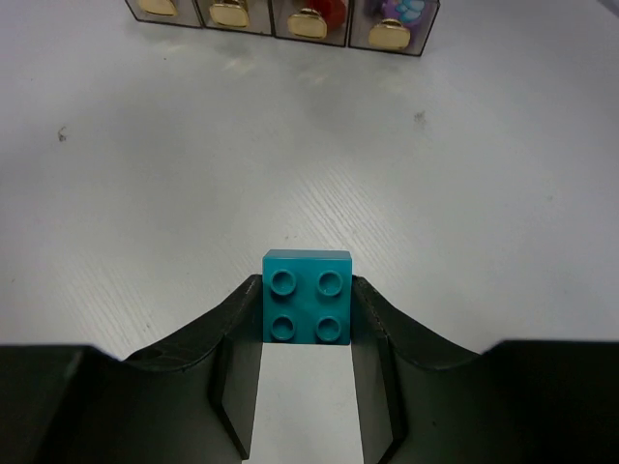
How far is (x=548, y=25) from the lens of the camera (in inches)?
15.99

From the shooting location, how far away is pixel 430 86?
38.5cm

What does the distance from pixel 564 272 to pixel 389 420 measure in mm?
330

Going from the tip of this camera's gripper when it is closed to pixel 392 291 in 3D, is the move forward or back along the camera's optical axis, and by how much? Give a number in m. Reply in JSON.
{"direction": "forward", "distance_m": 0.174}

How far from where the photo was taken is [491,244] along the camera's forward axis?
33.4 centimetres

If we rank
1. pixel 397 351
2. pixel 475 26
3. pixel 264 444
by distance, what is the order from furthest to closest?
pixel 475 26 → pixel 264 444 → pixel 397 351

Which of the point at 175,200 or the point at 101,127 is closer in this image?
the point at 175,200

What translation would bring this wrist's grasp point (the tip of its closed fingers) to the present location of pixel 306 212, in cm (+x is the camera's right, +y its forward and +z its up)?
(0.0, 19.7, 3.7)

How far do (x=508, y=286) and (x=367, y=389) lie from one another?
275 millimetres

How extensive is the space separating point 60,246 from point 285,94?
0.257 metres

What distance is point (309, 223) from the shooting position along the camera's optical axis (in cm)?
34.3

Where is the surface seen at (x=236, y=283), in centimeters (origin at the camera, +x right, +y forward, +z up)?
(-6.0, 32.7, -4.6)

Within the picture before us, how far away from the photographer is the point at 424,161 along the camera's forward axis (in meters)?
0.359

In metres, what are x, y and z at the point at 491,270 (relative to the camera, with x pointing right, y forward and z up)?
(0.160, 0.327, -0.034)

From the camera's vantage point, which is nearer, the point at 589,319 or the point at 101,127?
the point at 589,319

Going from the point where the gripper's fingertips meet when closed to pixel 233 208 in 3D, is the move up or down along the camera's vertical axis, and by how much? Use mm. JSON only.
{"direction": "up", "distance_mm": 41}

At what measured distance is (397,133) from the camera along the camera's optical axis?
1.211 feet

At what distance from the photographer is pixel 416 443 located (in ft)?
0.202

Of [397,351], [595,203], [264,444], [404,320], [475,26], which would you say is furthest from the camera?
[475,26]

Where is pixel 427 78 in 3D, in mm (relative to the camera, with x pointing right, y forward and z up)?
(124, 388, 155)

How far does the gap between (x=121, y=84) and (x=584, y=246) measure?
0.472m

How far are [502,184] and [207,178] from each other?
0.903 feet

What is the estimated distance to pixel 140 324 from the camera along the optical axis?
1.045 feet

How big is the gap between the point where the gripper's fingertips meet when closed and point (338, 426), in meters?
0.196

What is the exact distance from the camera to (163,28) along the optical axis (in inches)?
16.31

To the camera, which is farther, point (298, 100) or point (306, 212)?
point (298, 100)

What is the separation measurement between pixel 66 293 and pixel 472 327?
0.347 m
